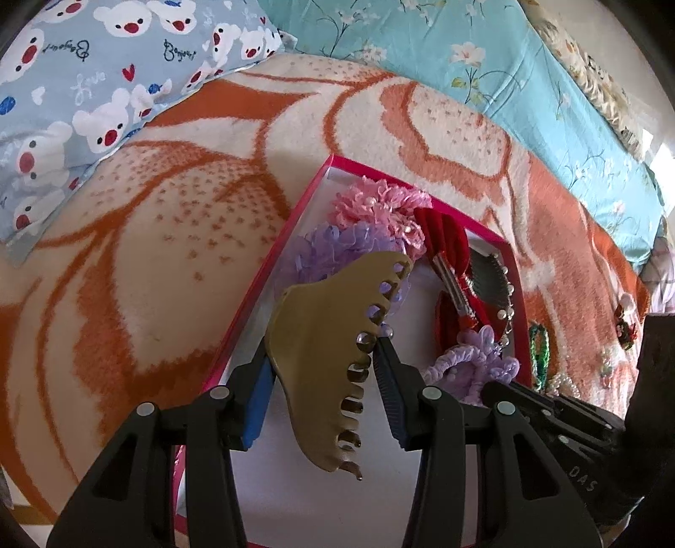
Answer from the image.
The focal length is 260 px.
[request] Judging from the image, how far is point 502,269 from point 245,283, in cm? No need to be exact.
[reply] Roughly 22 cm.
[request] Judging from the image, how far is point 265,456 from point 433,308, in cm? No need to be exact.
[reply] Roughly 15 cm.
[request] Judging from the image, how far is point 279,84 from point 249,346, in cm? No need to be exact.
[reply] Roughly 38 cm.
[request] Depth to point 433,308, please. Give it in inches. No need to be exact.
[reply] Roughly 7 in.
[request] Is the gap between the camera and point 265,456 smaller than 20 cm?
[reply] Yes.
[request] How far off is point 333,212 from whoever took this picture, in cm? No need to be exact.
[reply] Roughly 19 cm.
